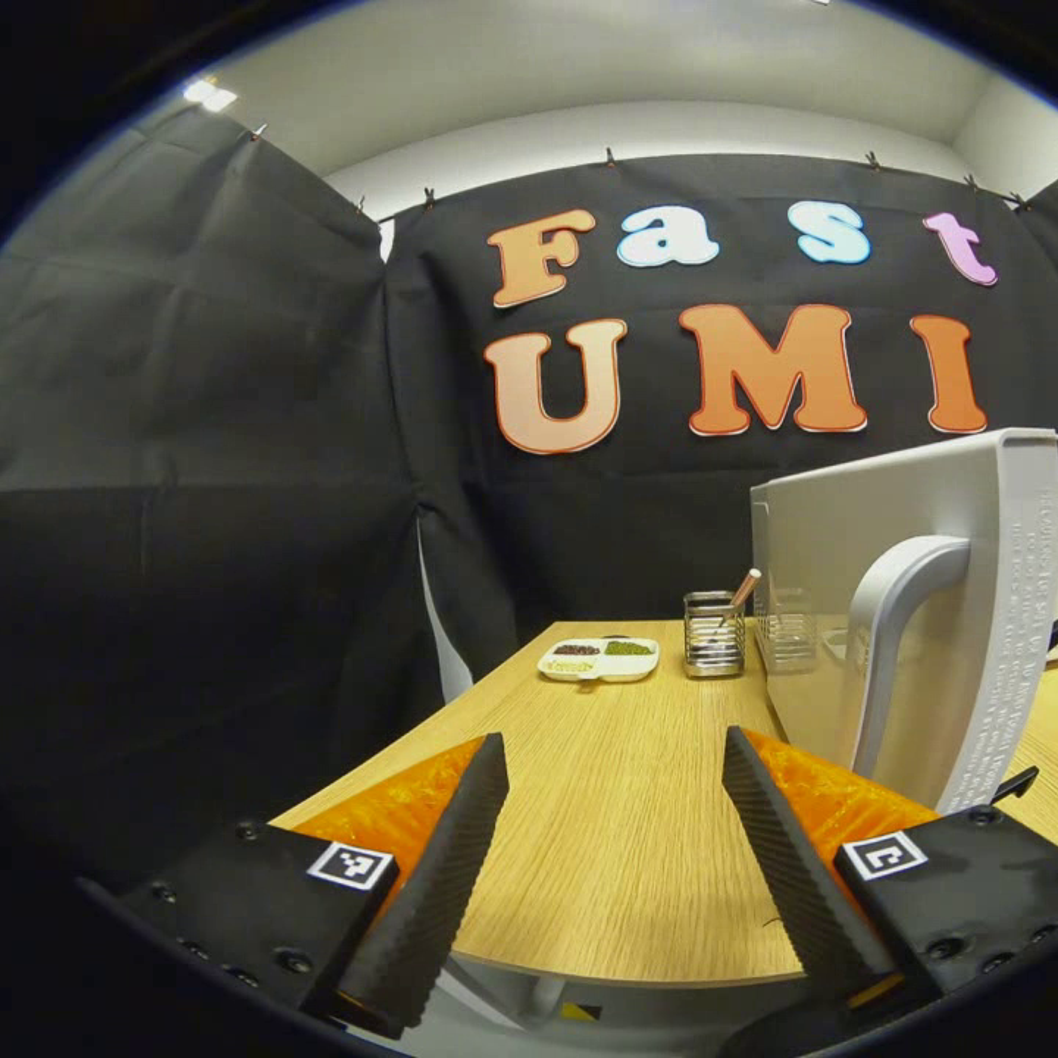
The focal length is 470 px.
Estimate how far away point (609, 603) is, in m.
1.001
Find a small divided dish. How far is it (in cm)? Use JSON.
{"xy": [622, 666], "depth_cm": 59.2}
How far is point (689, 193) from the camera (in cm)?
85.7
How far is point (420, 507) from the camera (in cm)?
102.9
